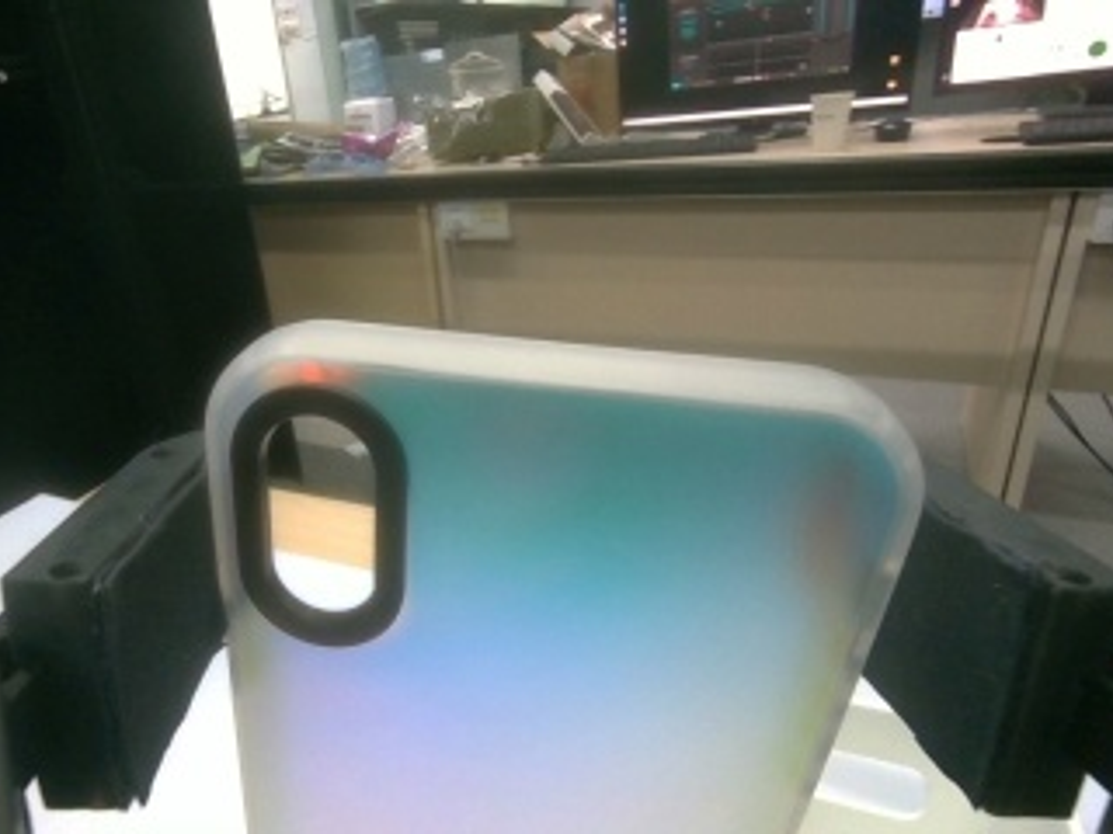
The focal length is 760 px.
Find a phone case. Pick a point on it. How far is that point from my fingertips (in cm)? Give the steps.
Where the fingertips would meet: pixel (512, 461), depth ≈ 11.2 cm
Phone case: pixel (589, 668), depth ≈ 8.0 cm
Ahead = object depth − fingertip depth = 8.0 − 11.2 = -3.2 cm
Right of the fingertips ≈ 0.6 cm
Down from the fingertips ≈ 2.0 cm
Straight-line distance = √(ahead² + right² + down²) = √((-3.2)² + 0.6² + 2.0²) = 3.8 cm
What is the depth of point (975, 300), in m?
1.338
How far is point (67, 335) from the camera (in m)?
1.463
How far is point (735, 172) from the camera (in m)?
1.353
